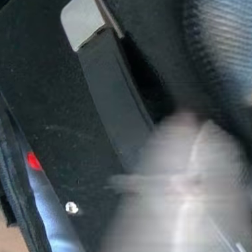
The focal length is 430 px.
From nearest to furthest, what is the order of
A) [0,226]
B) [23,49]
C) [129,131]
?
[129,131] → [23,49] → [0,226]

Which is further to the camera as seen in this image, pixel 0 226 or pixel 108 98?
pixel 0 226

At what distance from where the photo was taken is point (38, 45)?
10.63 inches

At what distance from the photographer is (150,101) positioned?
0.228 metres

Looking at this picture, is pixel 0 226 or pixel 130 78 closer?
pixel 130 78

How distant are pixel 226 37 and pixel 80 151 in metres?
0.125

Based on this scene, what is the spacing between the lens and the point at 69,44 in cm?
25.9

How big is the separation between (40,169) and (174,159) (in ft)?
0.361

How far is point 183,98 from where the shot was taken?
0.723 feet

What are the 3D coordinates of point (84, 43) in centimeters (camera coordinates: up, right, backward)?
(4.3, -2.0, -23.9)

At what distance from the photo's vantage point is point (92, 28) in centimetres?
24.0

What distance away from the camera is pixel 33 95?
27.6 centimetres

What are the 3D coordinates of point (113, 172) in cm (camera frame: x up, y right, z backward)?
(-2.7, -0.6, -25.0)

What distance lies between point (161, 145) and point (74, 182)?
7.7 centimetres

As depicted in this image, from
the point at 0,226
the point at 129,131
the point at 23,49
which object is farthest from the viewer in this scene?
the point at 0,226

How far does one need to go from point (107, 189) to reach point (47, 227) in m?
0.050

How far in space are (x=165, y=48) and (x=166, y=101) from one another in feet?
0.089

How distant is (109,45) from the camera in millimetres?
229

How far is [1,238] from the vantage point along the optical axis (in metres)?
0.525

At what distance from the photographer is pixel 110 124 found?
224 mm

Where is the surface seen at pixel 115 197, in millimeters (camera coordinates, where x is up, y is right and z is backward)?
(-41, -6, -251)
